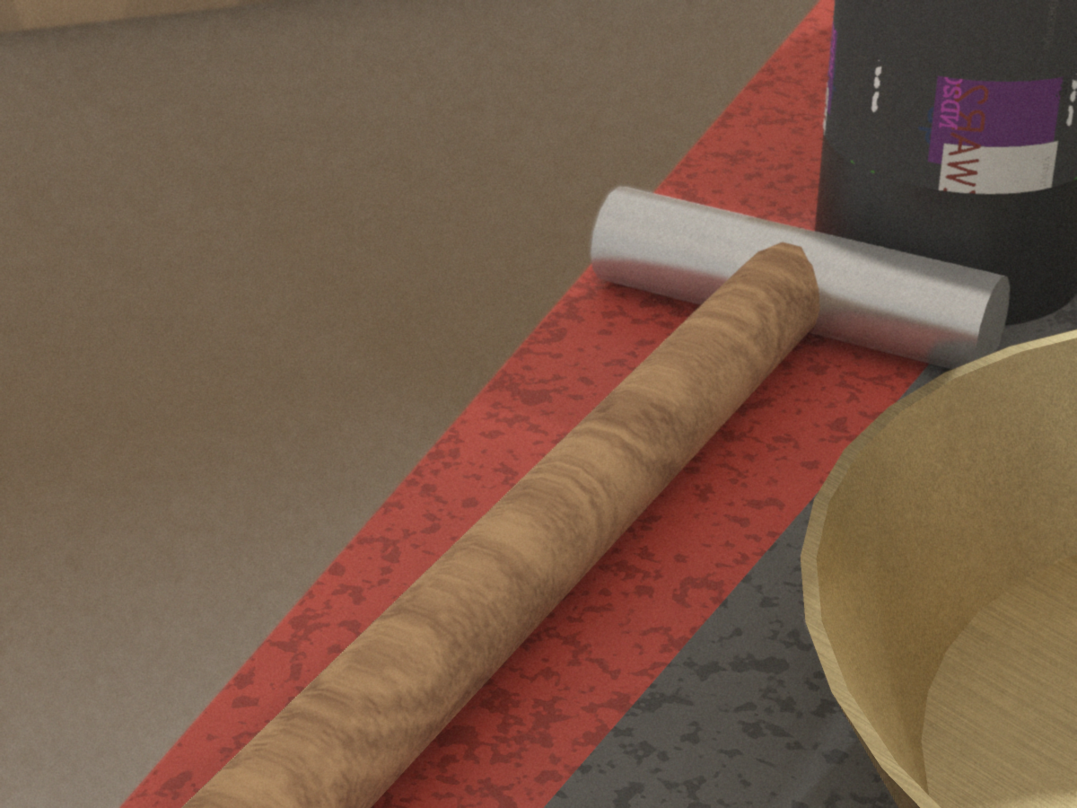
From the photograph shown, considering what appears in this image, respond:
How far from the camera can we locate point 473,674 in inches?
16.91

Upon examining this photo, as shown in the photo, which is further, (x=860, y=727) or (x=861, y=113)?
(x=861, y=113)

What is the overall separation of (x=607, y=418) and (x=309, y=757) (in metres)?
0.13

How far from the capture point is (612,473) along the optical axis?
0.48 m

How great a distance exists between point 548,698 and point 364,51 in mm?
2979

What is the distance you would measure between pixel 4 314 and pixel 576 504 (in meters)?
2.23

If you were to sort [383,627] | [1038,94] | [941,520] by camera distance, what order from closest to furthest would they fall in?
1. [383,627]
2. [941,520]
3. [1038,94]

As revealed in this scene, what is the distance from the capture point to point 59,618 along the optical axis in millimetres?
2067

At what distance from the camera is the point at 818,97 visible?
73.2 cm

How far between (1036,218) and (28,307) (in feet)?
7.11

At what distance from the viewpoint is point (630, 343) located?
22.85 inches

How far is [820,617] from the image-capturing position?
15.60 inches

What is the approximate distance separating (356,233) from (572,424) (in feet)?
7.47

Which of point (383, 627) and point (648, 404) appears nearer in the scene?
point (383, 627)

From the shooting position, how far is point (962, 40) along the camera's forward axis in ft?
1.80

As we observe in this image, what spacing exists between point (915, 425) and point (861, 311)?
0.344 ft

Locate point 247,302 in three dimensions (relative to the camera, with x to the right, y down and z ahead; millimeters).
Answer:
(-353, -123, 2630)

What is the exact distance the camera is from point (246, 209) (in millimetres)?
2855

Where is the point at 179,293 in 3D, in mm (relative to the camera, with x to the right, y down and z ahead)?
(-437, -135, 2648)

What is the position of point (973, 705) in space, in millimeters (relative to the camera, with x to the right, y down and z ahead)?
(88, 61, 441)

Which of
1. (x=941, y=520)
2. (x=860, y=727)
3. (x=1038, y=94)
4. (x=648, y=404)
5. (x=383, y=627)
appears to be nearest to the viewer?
(x=860, y=727)

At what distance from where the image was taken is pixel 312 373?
2.48 m

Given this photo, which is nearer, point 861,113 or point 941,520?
point 941,520
